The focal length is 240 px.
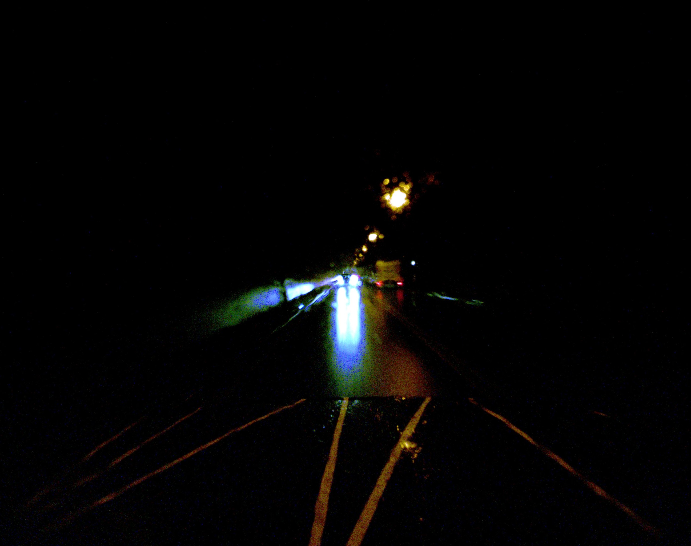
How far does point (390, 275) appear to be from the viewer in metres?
19.2

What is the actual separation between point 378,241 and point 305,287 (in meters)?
11.2

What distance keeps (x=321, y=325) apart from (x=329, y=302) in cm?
661

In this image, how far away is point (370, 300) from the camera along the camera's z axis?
14602 millimetres

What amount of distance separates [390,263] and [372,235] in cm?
384

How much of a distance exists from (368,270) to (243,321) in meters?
13.0

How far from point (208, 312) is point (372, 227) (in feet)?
45.6

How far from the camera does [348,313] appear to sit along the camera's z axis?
10.2 m

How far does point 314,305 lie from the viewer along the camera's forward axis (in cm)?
1353

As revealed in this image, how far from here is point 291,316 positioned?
9.10m

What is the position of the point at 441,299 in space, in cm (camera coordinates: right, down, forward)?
(554, 140, 1420)

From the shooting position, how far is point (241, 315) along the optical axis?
740 centimetres

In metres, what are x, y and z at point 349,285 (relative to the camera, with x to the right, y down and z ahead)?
(0.31, 1.19, 28.14)

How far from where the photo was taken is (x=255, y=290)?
8.81 m

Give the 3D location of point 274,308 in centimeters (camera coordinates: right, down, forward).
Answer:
(-312, 144, 1053)

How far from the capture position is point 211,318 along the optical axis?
5.81m

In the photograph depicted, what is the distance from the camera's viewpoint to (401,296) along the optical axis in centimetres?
1934
